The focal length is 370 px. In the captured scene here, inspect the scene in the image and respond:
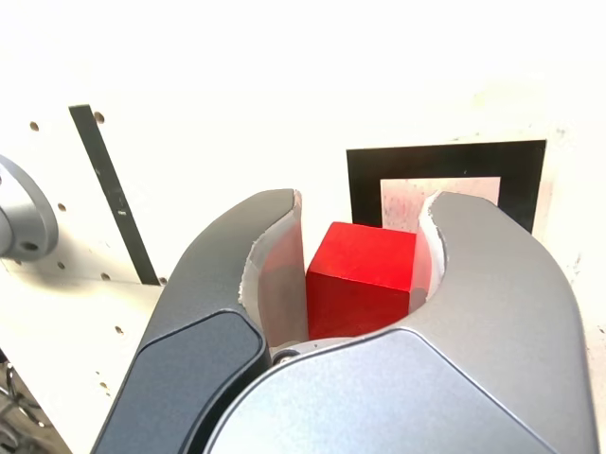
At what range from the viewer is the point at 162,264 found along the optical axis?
29.9cm

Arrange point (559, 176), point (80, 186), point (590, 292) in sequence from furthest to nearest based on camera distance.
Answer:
point (80, 186)
point (590, 292)
point (559, 176)

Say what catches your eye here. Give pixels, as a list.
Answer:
- red cube (359, 274)

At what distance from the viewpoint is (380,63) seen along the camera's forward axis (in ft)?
0.60

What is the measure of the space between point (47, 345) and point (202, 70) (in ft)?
1.28

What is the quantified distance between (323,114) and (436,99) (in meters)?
0.06

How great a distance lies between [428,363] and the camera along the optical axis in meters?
0.06

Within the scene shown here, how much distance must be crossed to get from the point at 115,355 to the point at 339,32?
378 millimetres

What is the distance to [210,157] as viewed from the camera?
237 mm

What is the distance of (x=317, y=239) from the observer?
0.24 m

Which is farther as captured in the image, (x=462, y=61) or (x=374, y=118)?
(x=374, y=118)

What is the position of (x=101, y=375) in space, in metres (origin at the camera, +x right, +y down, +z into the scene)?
(-0.227, 0.170, 0.419)

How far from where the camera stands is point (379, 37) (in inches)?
6.97

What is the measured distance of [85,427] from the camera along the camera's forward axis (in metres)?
0.50

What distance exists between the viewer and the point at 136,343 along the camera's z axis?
365 mm

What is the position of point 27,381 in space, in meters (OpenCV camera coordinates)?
(-0.362, 0.206, 0.488)

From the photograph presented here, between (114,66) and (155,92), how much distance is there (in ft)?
0.10
